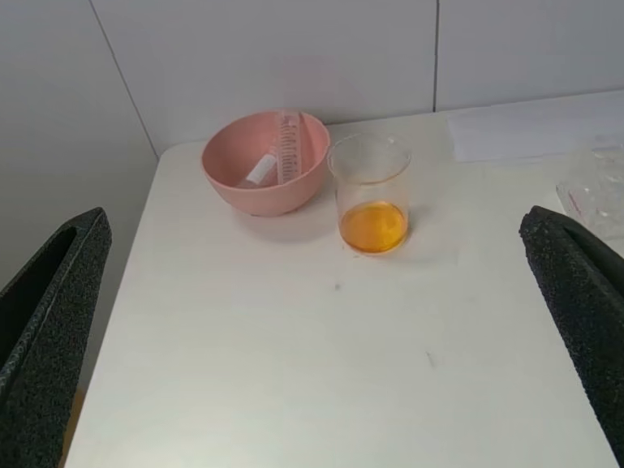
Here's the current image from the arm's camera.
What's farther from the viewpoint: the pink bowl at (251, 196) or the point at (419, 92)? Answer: point at (419, 92)
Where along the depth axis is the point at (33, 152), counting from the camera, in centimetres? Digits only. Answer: 73.8
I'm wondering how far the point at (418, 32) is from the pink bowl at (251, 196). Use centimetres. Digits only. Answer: 28.9
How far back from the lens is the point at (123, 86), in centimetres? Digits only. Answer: 67.2
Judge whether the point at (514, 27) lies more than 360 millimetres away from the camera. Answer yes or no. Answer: Yes
